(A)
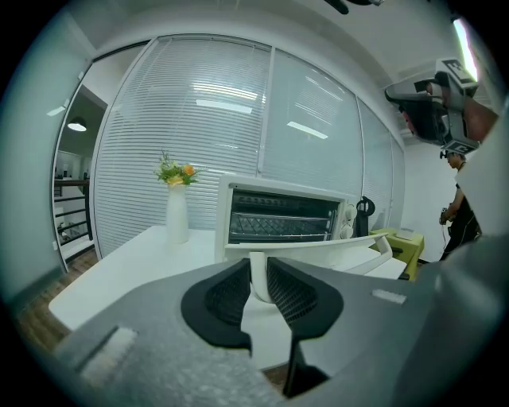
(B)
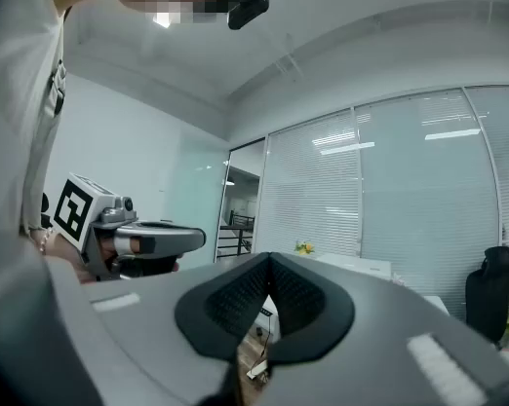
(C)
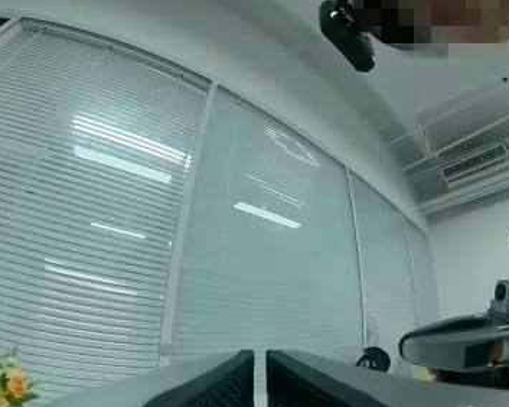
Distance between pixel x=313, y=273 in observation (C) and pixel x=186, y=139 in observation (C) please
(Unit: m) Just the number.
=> 0.816
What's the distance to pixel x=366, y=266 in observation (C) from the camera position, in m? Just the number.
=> 1.278
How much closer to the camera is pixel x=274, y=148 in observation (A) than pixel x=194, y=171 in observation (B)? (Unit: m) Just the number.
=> 1.420
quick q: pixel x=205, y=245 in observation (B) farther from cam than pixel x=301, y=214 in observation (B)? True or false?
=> true
